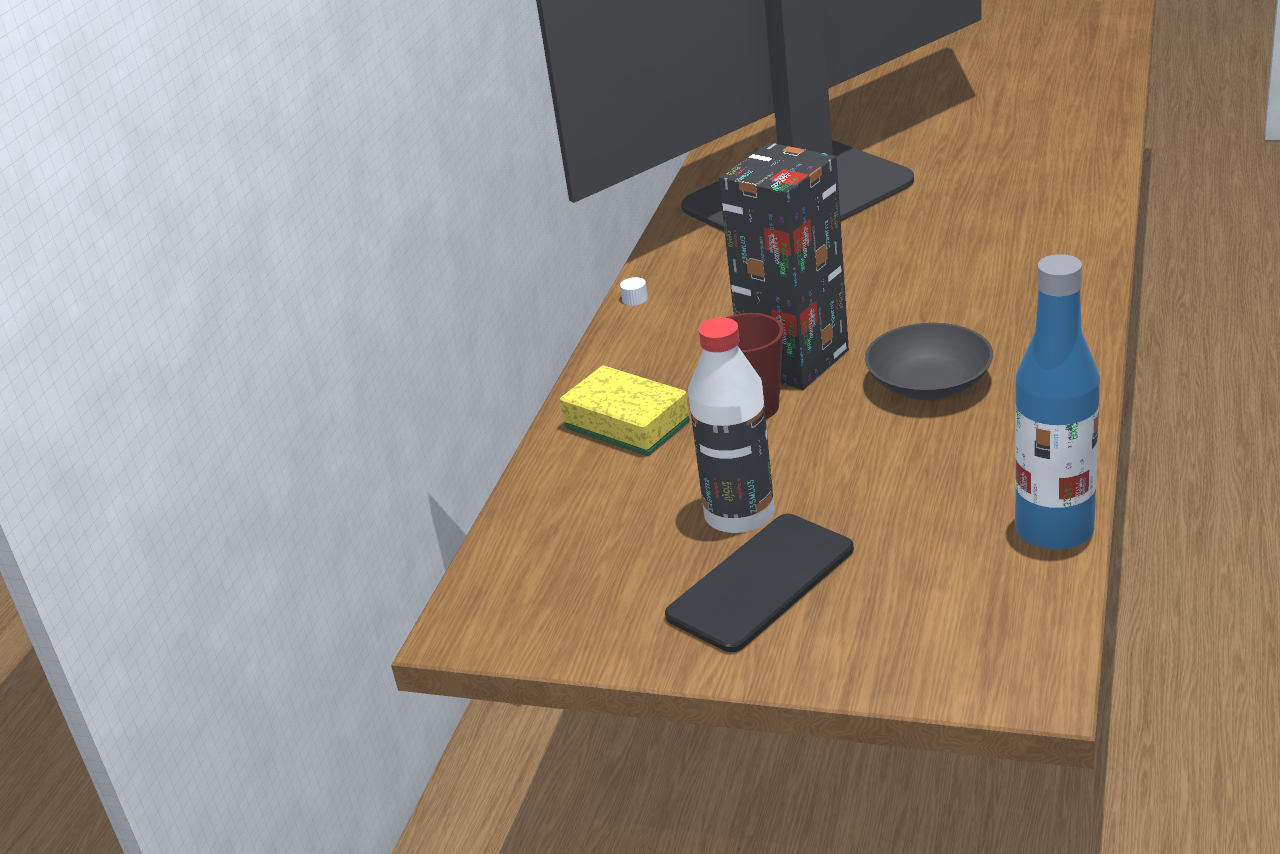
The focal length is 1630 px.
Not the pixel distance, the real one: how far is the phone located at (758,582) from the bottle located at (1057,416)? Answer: 0.8 feet.
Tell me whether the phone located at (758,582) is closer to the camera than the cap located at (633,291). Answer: Yep.
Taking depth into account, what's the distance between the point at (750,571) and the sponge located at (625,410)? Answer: 0.8 feet.
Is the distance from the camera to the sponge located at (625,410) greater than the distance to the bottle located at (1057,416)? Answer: Yep.
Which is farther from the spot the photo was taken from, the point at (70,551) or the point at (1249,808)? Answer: The point at (1249,808).
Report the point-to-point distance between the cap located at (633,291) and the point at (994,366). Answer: 1.2 feet.
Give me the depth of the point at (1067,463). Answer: 4.0 feet.
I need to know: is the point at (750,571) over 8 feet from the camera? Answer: Nope.
